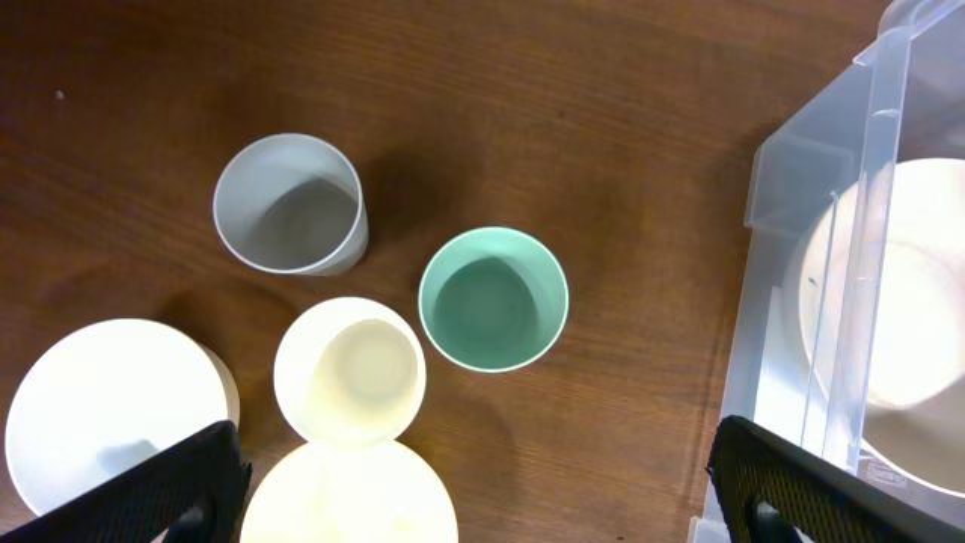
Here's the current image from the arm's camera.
**Question:** After a top-bottom mirror of this image, would the white bowl located at (336,496) sit in the left or right half?
**Answer:** left

**Question:** If only the right half of the picture were kept, would the white bowl located at (336,496) be cropped out?
**Answer:** yes

